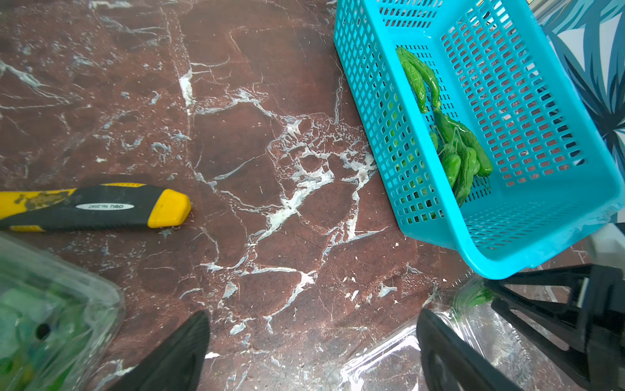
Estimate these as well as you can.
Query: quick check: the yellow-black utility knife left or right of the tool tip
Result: left
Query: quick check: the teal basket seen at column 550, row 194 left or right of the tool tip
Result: right
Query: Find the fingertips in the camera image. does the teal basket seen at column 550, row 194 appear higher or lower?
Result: higher
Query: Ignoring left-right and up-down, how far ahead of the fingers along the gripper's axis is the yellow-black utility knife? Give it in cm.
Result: about 9.0 cm
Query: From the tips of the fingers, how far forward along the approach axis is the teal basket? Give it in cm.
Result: about 18.9 cm
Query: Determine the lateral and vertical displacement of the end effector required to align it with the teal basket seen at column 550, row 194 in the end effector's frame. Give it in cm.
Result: 30.8 cm to the right, then 3.9 cm down
